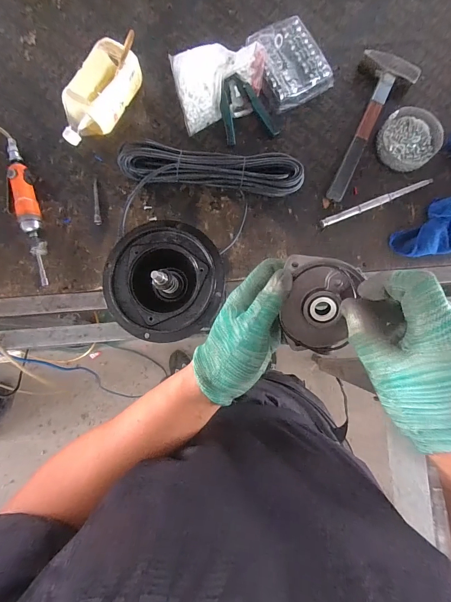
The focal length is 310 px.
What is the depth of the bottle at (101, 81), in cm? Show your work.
Edge pixels: (134, 33), (62, 137)
Physical span ≈ 24.8 cm
Span in pixels = sqrt((134 - 62)^2 + (137 - 33)^2) = 126 px
Distance = focal length * physical span / span in pixels = 310 * 24.8 / 126 = 61.0 cm
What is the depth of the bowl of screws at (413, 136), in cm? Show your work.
Edge pixels: (375, 139), (444, 139)
Physical span ≈ 14.6 cm
Span in pixels = 444 - 375 = 69 px
Distance = focal length * physical span / span in pixels = 310 * 14.6 / 69 = 65.6 cm
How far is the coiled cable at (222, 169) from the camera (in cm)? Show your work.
Edge pixels: (117, 161), (304, 177)
Physical span ≈ 38.1 cm
Span in pixels = sqrt((304 - 117)^2 + (177 - 161)^2) = 188 px
Distance = focal length * physical span / span in pixels = 310 * 38.1 / 188 = 62.8 cm
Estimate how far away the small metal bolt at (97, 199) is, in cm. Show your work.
Edge pixels: (96, 178), (98, 225)
Physical span ≈ 9.7 cm
Span in pixels = sqrt((98 - 96)^2 + (225 - 178)^2) = 47 px
Distance = focal length * physical span / span in pixels = 310 * 9.7 / 47 = 64.0 cm
